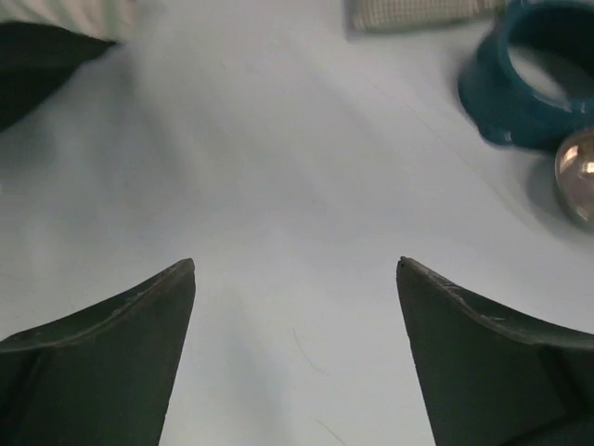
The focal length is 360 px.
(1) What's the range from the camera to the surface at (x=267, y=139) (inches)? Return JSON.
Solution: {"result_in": 15.4}
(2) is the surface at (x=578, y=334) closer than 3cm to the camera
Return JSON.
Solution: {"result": false}
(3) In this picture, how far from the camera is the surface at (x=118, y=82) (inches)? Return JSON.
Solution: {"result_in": 17.0}
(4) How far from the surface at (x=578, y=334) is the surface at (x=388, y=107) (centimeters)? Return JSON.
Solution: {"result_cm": 37.2}
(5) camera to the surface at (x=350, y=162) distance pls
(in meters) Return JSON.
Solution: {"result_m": 0.377}
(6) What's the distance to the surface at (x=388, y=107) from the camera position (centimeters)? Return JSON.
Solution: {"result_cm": 40.8}
